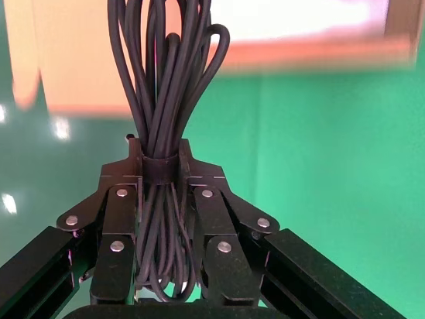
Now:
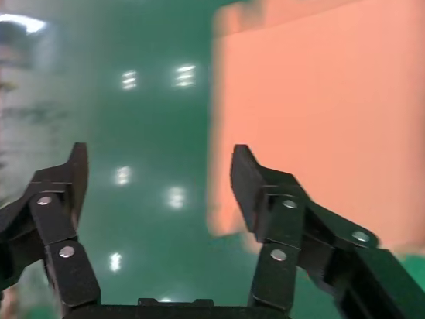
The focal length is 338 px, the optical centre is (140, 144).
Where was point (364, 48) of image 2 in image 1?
out of view
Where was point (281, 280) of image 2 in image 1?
on the gripper
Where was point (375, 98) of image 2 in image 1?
out of view
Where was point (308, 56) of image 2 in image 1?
out of view
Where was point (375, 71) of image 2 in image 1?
out of view
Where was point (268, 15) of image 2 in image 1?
out of view
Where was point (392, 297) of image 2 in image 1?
on the gripper
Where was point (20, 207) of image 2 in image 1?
on the gripper
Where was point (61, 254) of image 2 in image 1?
on the gripper
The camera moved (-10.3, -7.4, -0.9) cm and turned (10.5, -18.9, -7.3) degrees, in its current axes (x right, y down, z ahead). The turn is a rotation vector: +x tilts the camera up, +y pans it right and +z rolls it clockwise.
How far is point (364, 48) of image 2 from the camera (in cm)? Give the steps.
Same point in image 1: out of view, so can't triangulate
Estimated depth: about 31.7 cm
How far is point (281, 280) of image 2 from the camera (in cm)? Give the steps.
Same point in image 1: it moves with the camera, so can't triangulate
Estimated depth: about 8.4 cm
